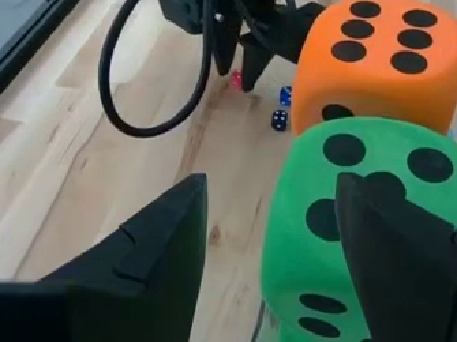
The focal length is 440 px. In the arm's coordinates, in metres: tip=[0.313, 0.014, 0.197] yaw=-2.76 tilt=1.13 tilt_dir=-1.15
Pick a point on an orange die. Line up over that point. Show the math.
Orange die: at (386, 48)
Where the gripper would land: (281, 292)
Error right in the picture ≈ 0.062 m
Error up in the picture ≈ 0.113 m
Picture right, in the arm's axes = (cos(yaw), sin(yaw)) = (cos(-2.76), sin(-2.76)) = (-0.928, -0.372)
Picture up, in the arm's axes = (-sin(yaw), cos(yaw)) = (0.372, -0.928)
Move = error right × picture right + error up × picture up = 0.062 × (-0.928, -0.372) + 0.113 × (0.372, -0.928) = (-0.015, -0.128) m
New position = tip + move = (0.313, 0.014) + (-0.015, -0.128) = (0.298, -0.114) m
Length of the move = √((-0.015)² + (-0.128)²) = 0.129 m
Lined up to begin with (within 0.02 m)? 0.129 ≥ 0.02, so no
